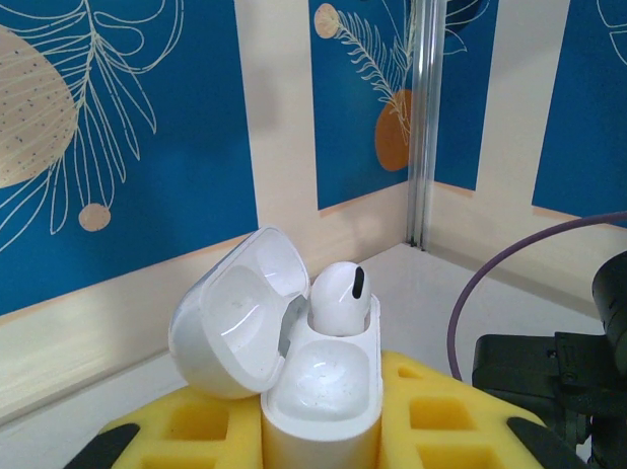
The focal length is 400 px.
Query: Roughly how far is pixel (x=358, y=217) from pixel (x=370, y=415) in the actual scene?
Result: ~746 mm
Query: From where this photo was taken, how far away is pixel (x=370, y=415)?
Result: ~62 mm
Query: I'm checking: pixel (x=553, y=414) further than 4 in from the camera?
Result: Yes
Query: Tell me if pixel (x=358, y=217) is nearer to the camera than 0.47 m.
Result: No
